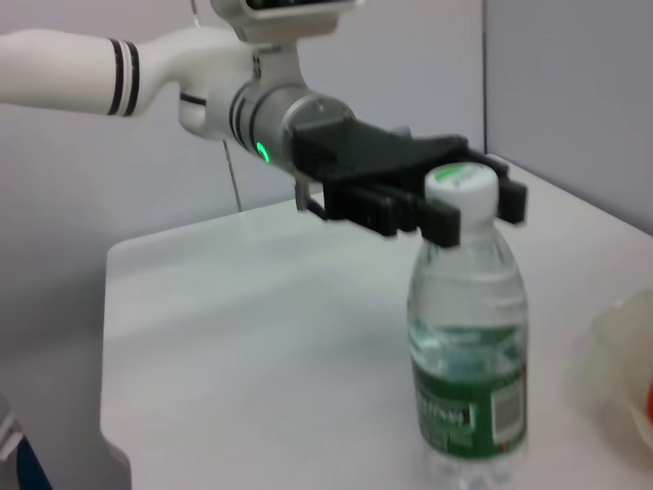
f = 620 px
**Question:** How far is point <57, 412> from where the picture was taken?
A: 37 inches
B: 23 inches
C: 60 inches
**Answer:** A

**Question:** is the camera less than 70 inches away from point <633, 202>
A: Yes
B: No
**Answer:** A

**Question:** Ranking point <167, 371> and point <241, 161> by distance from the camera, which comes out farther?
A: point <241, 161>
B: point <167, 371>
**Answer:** A

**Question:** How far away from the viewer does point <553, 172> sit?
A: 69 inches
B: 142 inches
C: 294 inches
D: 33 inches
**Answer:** D

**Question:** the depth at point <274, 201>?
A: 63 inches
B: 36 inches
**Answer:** B

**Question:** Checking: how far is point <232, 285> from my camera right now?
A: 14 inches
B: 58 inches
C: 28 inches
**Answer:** C

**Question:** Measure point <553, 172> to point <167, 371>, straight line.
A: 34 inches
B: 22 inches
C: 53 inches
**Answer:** B

